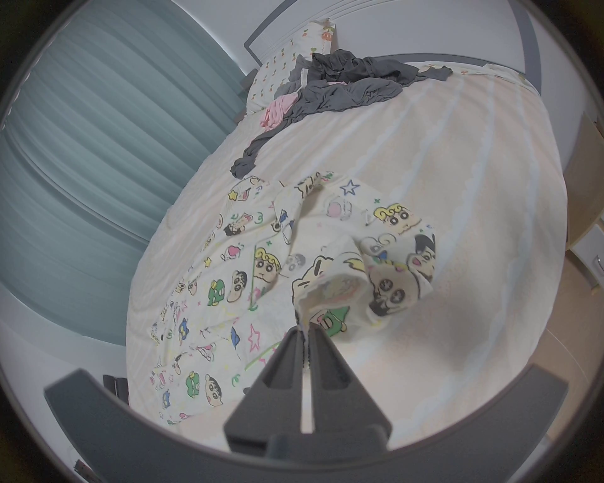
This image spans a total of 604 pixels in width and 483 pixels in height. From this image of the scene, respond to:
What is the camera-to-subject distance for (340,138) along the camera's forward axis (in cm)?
27.2

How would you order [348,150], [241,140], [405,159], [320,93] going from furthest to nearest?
1. [241,140]
2. [320,93]
3. [348,150]
4. [405,159]

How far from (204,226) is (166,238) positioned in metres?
0.413

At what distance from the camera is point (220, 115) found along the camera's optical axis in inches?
43.64

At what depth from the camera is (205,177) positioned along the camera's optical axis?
2.218 ft

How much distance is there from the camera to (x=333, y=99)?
1.026ft

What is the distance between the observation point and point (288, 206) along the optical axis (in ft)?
0.709

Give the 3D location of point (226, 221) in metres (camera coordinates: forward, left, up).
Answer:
(0.290, 0.143, 0.039)

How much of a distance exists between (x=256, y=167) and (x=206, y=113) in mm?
1283

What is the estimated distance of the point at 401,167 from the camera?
0.180 meters

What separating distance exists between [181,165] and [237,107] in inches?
29.14

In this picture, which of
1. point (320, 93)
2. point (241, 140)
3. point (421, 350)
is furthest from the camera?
point (241, 140)

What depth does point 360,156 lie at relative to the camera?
0.226m

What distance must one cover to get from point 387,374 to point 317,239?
15.5 centimetres

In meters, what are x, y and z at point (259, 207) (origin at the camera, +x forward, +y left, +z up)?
(0.255, 0.068, 0.055)

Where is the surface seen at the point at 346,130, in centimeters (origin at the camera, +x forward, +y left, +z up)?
(27.4, -8.8, 21.7)

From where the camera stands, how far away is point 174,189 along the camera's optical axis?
111.3cm

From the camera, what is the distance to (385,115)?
0.792ft

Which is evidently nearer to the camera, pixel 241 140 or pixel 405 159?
pixel 405 159

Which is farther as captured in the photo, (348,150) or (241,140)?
(241,140)

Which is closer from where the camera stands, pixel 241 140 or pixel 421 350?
pixel 421 350

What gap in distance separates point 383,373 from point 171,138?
1.640 m

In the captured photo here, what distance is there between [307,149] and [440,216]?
0.273m
